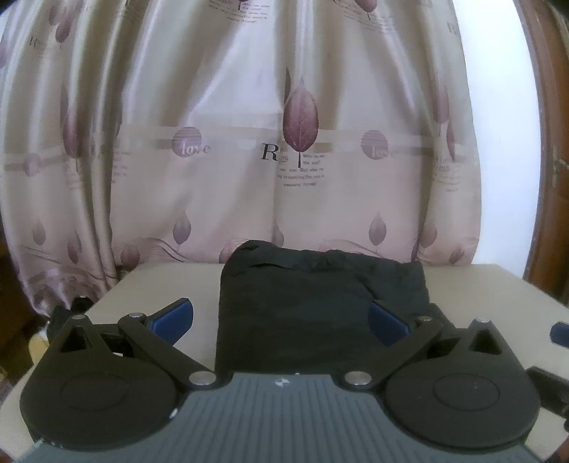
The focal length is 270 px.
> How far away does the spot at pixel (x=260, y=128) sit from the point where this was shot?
about 60.0cm
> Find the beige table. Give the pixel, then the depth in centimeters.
(x=491, y=285), 58.1cm
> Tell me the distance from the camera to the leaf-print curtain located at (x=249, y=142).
about 61.0cm
